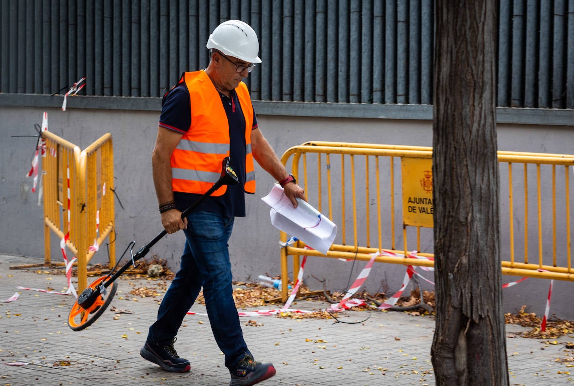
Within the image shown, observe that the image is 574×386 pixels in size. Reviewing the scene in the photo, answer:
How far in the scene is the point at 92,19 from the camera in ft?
63.9

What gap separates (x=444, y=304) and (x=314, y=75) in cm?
902

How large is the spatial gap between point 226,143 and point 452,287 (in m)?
3.18

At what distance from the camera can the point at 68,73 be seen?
19893 millimetres

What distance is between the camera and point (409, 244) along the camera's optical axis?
14734mm

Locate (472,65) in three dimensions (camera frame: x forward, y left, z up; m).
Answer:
(7.17, -0.75, 0.51)

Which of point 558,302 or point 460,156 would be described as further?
point 558,302

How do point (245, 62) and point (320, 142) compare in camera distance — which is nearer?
point (245, 62)

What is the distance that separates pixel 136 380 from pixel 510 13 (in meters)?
5.23

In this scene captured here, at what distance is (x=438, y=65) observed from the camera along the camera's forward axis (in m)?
7.33

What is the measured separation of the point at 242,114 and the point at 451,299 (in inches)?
137

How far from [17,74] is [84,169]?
24.5 feet

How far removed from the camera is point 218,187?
10.1 m

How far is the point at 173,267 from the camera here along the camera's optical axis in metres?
18.1

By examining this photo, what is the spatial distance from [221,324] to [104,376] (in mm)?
933

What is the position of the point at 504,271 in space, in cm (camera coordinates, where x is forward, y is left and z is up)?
(1308, -161, -58)

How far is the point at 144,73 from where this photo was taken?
61.3 ft

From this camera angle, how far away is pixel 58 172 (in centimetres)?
1638

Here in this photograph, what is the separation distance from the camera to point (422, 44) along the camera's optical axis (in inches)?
592

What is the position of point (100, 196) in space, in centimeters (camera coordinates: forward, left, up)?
(1652, 173, -3)

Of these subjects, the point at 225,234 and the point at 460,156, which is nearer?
the point at 460,156

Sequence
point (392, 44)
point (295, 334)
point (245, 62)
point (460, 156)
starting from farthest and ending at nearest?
point (392, 44) > point (295, 334) > point (245, 62) > point (460, 156)

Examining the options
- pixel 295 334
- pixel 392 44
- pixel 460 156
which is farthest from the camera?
pixel 392 44
